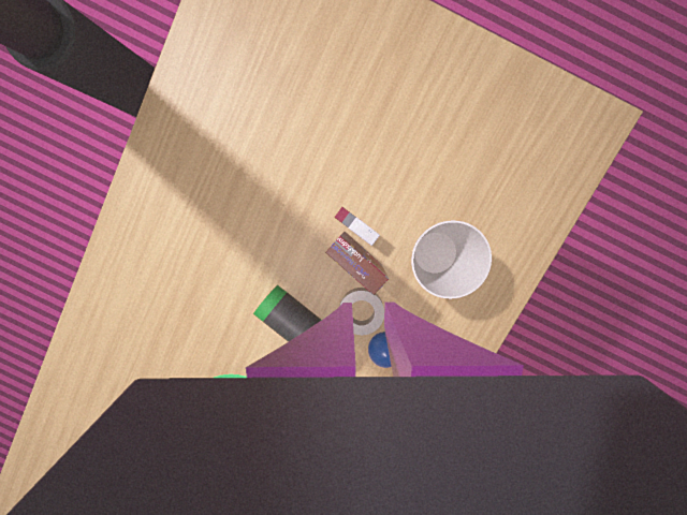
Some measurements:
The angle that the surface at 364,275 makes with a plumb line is 90 deg.
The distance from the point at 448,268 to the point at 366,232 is 12 centimetres.
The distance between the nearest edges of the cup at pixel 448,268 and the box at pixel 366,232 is 4 centimetres.
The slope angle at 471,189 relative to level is 0 deg.
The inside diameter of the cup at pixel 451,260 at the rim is 8 centimetres.
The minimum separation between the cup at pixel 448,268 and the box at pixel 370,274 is 3 centimetres.
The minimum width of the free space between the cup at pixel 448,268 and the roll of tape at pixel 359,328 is 6 centimetres.
